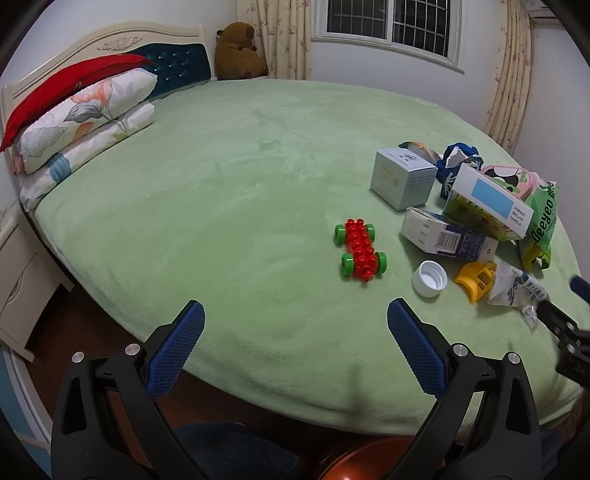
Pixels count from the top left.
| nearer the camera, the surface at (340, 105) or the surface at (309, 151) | the surface at (309, 151) |
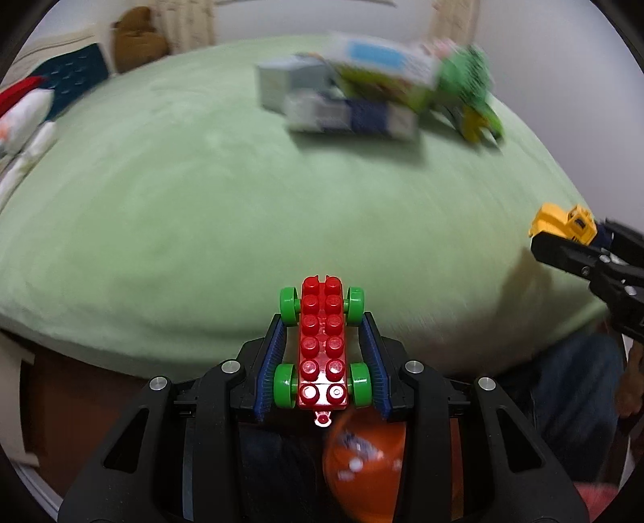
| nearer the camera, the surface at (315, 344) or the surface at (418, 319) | the surface at (315, 344) |
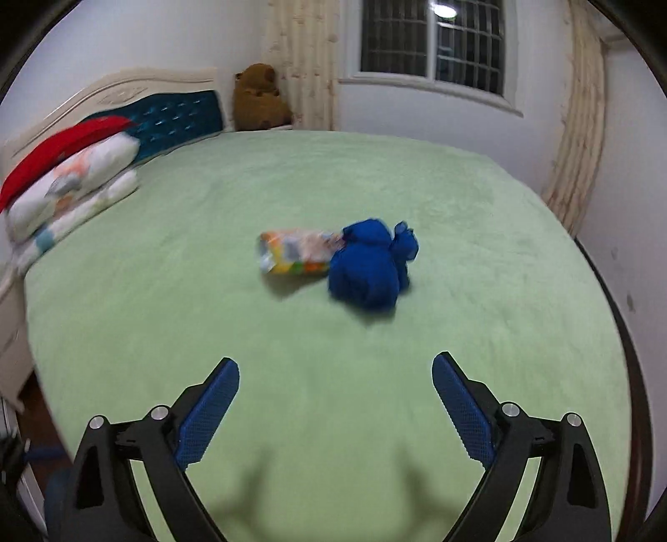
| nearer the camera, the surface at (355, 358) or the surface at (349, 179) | the surface at (355, 358) |
